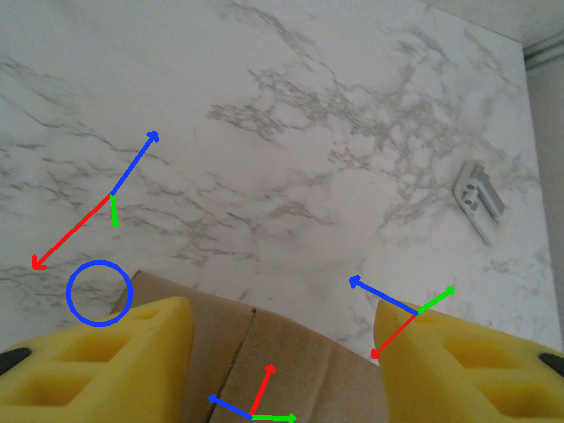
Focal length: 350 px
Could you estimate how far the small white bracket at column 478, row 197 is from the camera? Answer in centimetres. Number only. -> 42.0
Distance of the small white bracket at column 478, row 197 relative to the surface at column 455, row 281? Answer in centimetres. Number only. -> 10.7
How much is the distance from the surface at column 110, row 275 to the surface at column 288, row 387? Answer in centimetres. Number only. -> 15.8
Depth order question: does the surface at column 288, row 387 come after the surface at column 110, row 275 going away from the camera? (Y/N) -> N
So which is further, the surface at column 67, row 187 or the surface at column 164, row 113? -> surface at column 164, row 113
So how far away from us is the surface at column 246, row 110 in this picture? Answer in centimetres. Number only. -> 27.8
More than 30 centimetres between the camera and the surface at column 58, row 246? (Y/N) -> N
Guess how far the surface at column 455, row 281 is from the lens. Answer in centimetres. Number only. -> 40.5
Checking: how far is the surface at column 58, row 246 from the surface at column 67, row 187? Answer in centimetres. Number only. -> 3.6
